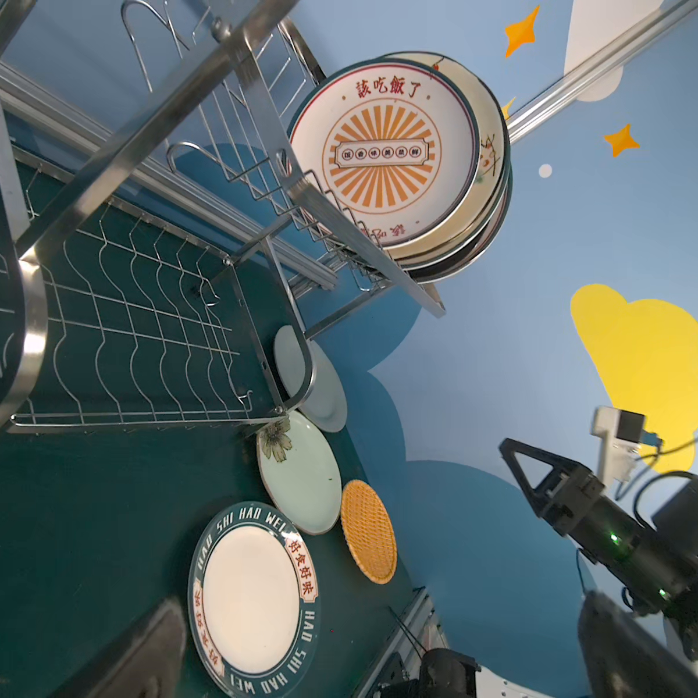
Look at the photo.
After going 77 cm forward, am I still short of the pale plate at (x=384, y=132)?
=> No.
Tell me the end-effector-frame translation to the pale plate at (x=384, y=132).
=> Right: 0.2 cm; up: 11.6 cm; forward: 36.2 cm.
